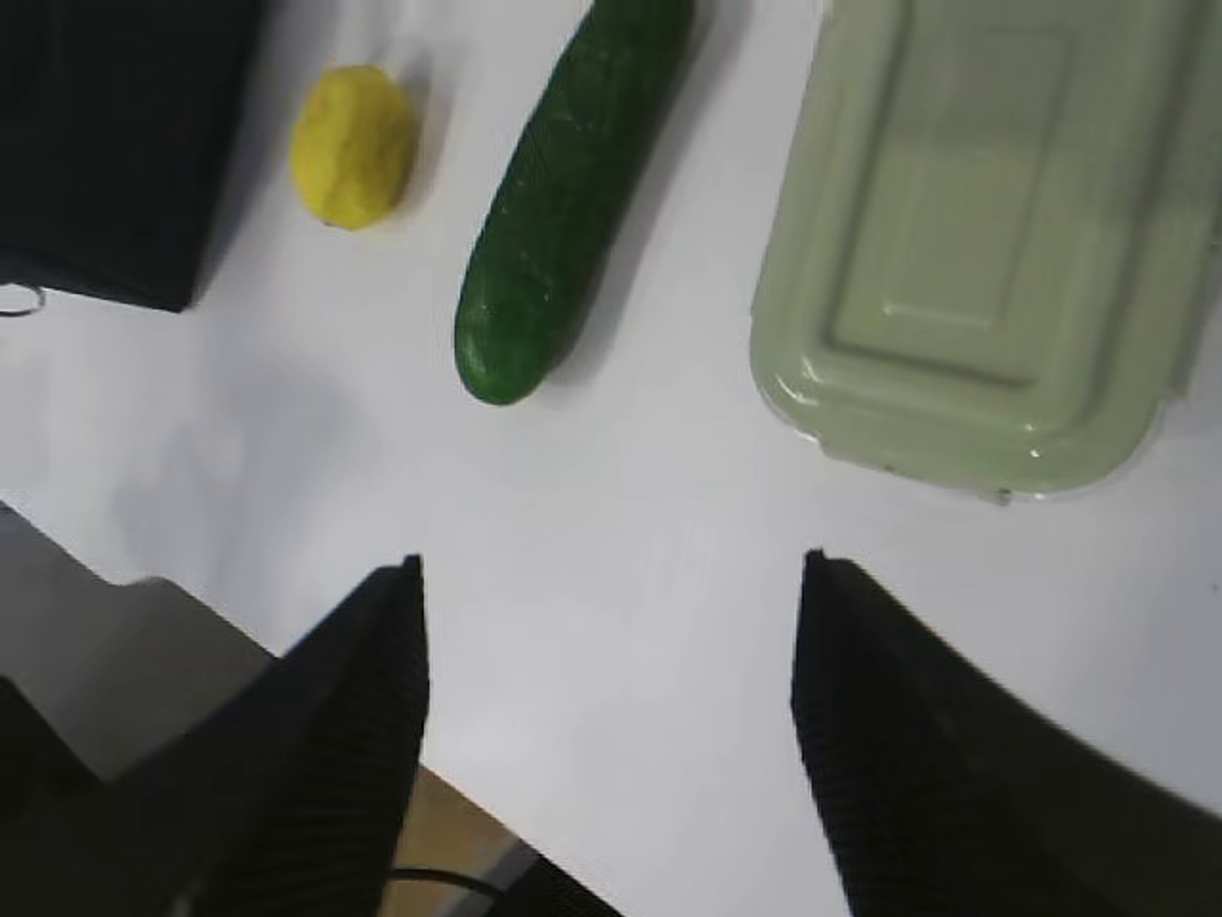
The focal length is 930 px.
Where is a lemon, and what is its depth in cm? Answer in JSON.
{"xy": [354, 134], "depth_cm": 39.4}
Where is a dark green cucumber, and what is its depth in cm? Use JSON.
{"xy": [583, 148], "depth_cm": 32.9}
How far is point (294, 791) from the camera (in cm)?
7.5
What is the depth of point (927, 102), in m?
0.240
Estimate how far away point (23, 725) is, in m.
0.578
